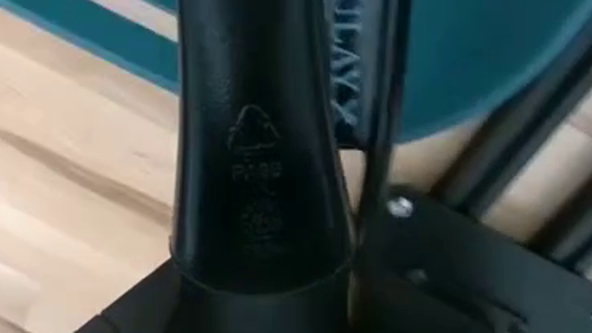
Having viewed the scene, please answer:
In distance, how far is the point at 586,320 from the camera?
0.25 m

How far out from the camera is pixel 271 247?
0.264 feet

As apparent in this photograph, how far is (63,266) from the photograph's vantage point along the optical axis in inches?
11.94

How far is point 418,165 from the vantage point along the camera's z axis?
0.846 ft

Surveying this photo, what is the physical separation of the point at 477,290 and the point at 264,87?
0.20 metres

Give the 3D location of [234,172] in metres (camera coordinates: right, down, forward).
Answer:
(-0.010, 0.001, 0.078)

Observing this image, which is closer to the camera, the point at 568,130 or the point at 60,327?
the point at 568,130

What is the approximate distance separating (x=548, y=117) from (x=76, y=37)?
19.1cm

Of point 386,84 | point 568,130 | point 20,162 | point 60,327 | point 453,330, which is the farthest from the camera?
point 60,327

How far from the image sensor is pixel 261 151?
7.8 centimetres

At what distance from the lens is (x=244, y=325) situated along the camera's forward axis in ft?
0.27

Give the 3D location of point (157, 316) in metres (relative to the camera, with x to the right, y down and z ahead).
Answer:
(-0.020, 0.021, 0.071)

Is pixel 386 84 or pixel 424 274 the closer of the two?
pixel 386 84

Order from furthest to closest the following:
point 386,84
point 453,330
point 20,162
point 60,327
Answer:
point 60,327 > point 20,162 > point 386,84 > point 453,330

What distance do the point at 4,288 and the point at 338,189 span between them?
314 mm

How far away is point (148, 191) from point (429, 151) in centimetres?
14.6

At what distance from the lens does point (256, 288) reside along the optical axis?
0.08 meters

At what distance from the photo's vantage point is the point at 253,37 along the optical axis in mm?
72

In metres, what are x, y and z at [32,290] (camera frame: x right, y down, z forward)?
(-0.171, 0.080, 0.314)

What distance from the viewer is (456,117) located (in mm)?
127

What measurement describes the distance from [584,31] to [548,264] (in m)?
0.10

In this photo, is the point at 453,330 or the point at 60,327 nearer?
the point at 453,330
